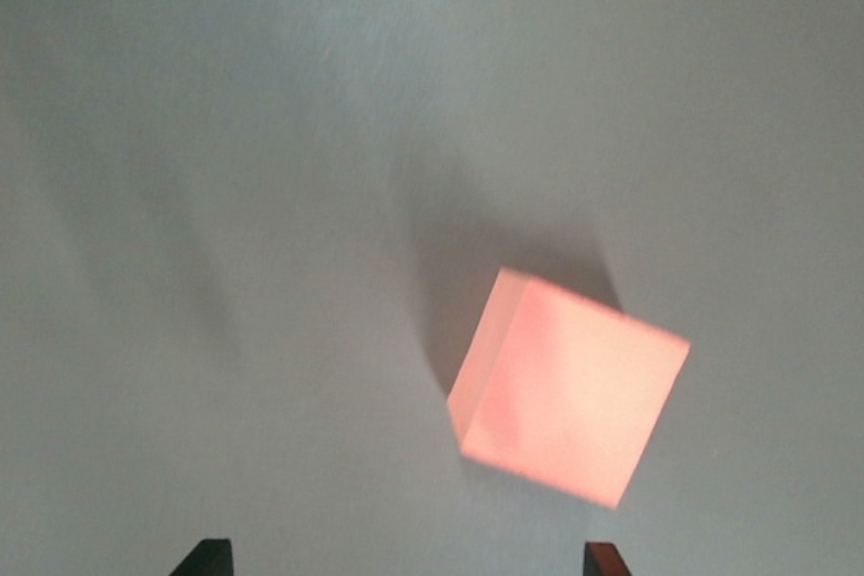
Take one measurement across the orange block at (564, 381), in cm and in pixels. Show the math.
Actual size ≈ 6.3 cm
Opposite edges: (524, 476), (598, 302)
Apparent size = √((598 − 524)² + (476 − 302)²) = 189 px
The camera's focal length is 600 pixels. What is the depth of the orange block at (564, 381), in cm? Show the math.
Depth = focal length × actual size ÷ apparent size = 600 × 6.3 ÷ 189 = 20.0 cm
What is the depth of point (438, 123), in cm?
23.7
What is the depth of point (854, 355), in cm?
26.6
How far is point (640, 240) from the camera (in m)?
0.25
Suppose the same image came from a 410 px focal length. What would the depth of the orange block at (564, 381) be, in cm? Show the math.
Depth = focal length × actual size ÷ apparent size = 410 × 6.3 ÷ 189 = 13.7 cm
